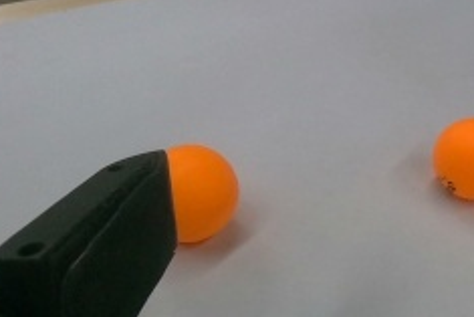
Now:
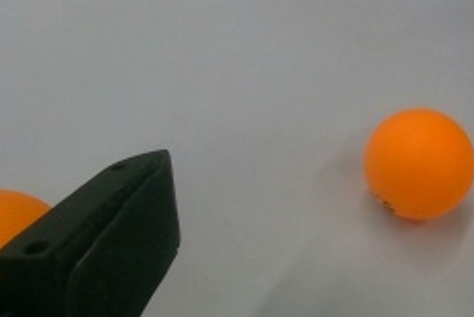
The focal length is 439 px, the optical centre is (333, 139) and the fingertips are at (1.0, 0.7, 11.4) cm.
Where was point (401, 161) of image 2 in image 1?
[463, 151]
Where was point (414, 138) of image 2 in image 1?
[472, 136]
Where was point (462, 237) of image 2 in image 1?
out of view
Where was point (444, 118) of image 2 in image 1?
out of view
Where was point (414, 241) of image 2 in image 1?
[469, 217]
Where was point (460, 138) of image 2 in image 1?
out of view
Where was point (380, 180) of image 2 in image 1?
[445, 167]
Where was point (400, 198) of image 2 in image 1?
[461, 180]
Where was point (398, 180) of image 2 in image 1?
[459, 166]
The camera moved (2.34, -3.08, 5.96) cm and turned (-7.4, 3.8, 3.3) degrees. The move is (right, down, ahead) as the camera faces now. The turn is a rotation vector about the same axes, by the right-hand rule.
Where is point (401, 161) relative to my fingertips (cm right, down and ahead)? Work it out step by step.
Same point in image 1: (463, 151)
Lens distortion: small
Corrected for the turn = (463, 151) rotated by (7.4, -3.8, -3.3) degrees = (431, 88)
Shift in y = 88 - 161 = -73 px
Pixels from centre = 88 - 139 = -51 px
Depth = (focal length · move down - pixels from centre · move ahead) / shift = (439 · (-3.08) - (-51) · 5.96) / (-73) = (-1352.12 - (-303.96)) / (-73) = -1048.16 / (-73) = 14.4 cm
Right of the camera = (x - centre x) · depth / focal length = (401 - 333) · 14.4 / 439 = 2.2 cm
Down from the camera = (y - centre y) · depth / focal length = (161 - 139) · 14.4 / 439 = 0.7 cm
From the fingertips = (right, down, depth) - fingertips = (2.2, 0.7, 14.4) - (1.0, 0.7, 11.4) = (1.2, 0.0, 3.0) cm
Is that point where the fingertips would close? no
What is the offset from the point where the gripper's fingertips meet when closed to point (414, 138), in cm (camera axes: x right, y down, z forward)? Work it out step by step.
Same point in image 1: (472, 136)
Lens distortion: small
Corrected for the turn = (472, 136) rotated by (7.4, -3.8, -3.3) degrees = (440, 72)
Shift in y = 72 - 138 = -66 px
Pixels from centre = 72 - 139 = -67 px
Depth = (focal length · move down - pixels from centre · move ahead) / shift = (439 · (-3.08) - (-67) · 5.96) / (-66) = (-1352.12 - (-399.32)) / (-66) = -952.8 / (-66) = 14.4 cm
Right of the camera = (x - centre x) · depth / focal length = (414 - 333) · 14.4 / 439 = 2.7 cm
Down from the camera = (y - centre y) · depth / focal length = (138 - 139) · 14.4 / 439 = 0.0 cm
From the fingertips = (right, down, depth) - fingertips = (2.7, 0.0, 14.4) - (1.0, 0.7, 11.4) = (1.7, -0.7, 3.0) cm
Is that point where the fingertips would close? no
